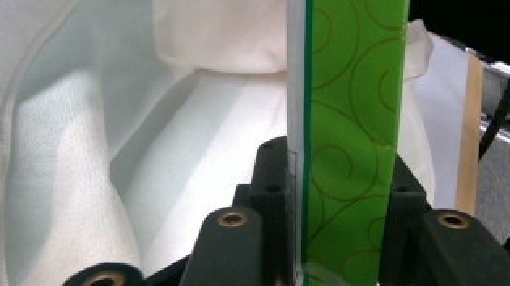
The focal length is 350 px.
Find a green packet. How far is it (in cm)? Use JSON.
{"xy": [345, 16], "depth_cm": 6.9}
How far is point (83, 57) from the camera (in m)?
0.186
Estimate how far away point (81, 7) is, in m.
0.185
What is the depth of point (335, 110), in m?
0.076
